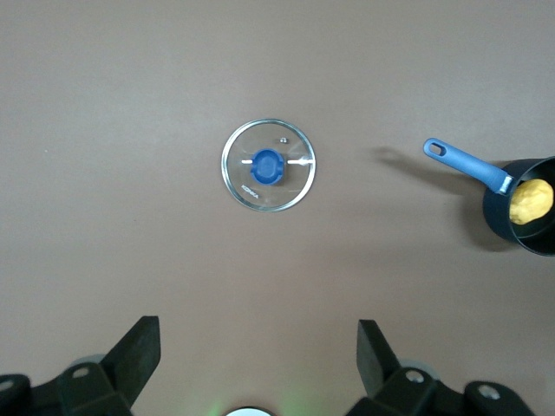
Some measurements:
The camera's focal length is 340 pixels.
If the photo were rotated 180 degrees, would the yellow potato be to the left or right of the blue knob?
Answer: left
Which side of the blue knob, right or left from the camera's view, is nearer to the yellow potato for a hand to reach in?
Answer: right
